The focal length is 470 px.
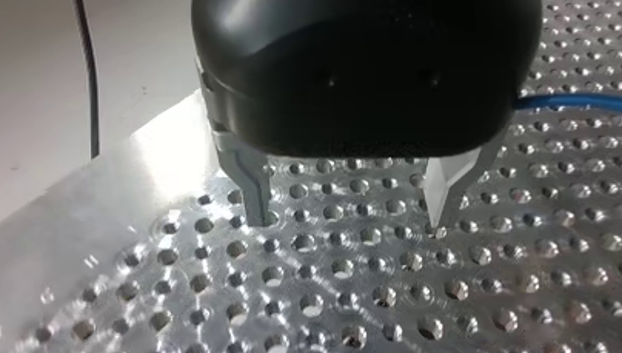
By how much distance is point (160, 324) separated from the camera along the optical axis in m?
0.175

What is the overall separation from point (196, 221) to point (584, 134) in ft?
0.642

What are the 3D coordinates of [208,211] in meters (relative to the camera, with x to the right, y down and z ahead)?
(-0.046, 0.016, 0.210)

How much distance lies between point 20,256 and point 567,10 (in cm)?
34.9

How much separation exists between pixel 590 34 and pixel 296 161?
212 mm

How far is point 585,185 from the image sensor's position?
215 mm

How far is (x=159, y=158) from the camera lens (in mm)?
233

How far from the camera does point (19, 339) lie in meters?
0.173

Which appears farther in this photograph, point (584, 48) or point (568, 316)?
point (584, 48)

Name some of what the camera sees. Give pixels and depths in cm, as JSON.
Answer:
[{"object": "bench", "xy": [330, 302], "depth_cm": 18.0}]

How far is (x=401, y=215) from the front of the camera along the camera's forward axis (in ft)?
0.678

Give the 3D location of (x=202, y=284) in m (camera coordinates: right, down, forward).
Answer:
(-0.043, 0.043, 0.186)

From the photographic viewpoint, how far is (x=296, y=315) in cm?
17.6

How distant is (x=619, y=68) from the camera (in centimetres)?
27.4

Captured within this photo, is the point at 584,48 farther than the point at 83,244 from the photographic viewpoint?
Yes

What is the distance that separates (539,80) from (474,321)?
0.520 feet

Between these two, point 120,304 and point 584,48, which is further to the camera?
point 584,48

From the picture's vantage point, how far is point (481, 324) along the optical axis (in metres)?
0.172
